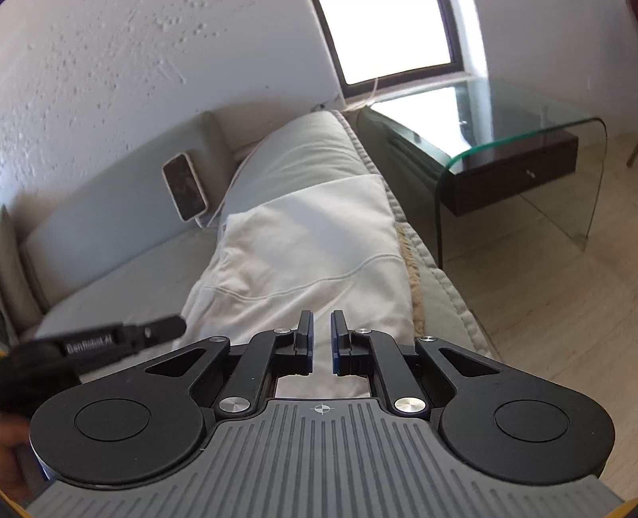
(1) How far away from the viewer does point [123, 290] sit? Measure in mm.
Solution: 575 millimeters
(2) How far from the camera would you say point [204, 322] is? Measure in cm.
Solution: 27.0 centimeters
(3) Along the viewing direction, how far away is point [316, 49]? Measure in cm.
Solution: 66.7 centimeters
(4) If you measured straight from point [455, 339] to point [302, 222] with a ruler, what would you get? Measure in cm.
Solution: 19.4 centimeters
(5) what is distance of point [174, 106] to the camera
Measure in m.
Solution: 0.678 meters
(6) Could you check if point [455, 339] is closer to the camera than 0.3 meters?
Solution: yes
